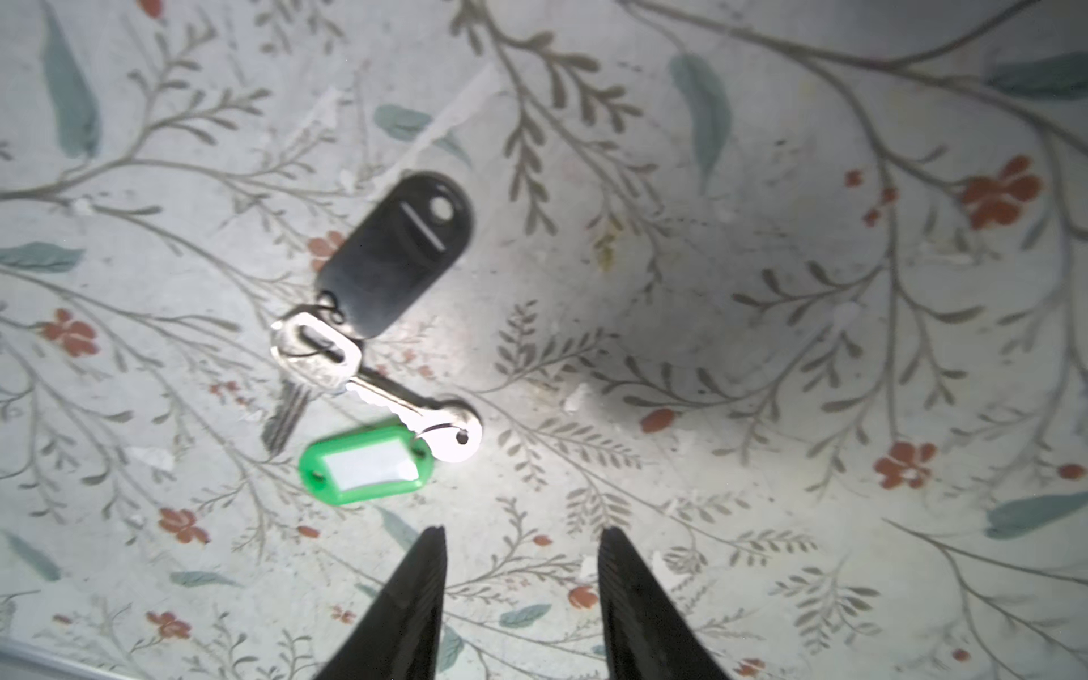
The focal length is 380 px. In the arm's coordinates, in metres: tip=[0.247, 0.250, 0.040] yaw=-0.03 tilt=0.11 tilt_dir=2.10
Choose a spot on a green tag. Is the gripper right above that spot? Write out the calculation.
Green tag: at (372, 463)
Where the gripper would land: (525, 457)
Offset right in the picture ≈ -0.049 m
Offset up in the picture ≈ 0.000 m
Picture right, in the arm's axes = (cos(yaw), sin(yaw)) = (cos(-0.03), sin(-0.03)) = (1.000, -0.030)
Picture up, in the arm's axes = (-sin(yaw), cos(yaw)) = (0.030, 1.000)
Move = offset right × picture right + offset up × picture up = -0.049 × (1.000, -0.030) + 0.000 × (0.030, 1.000) = (-0.049, 0.001) m
New position = tip + move = (0.247, 0.250) + (-0.049, 0.001) = (0.198, 0.251) m
Length of the move = √((-0.049)² + 0.001²) = 0.049 m
Lined up (within 0.02 m)? 0.049 ≥ 0.02, so no
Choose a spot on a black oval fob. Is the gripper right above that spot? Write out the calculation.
Black oval fob: at (409, 239)
Where the gripper would land: (525, 457)
Offset right in the picture ≈ -0.030 m
Offset up in the picture ≈ 0.066 m
Picture right, in the arm's axes = (cos(yaw), sin(yaw)) = (cos(-0.03), sin(-0.03)) = (1.000, -0.030)
Picture up, in the arm's axes = (-sin(yaw), cos(yaw)) = (0.030, 1.000)
Move = offset right × picture right + offset up × picture up = -0.030 × (1.000, -0.030) + 0.066 × (0.030, 1.000) = (-0.028, 0.067) m
New position = tip + move = (0.247, 0.250) + (-0.028, 0.067) = (0.219, 0.317) m
Length of the move = √((-0.028)² + 0.067²) = 0.073 m
Lined up (within 0.02 m)? 0.073 ≥ 0.02, so no
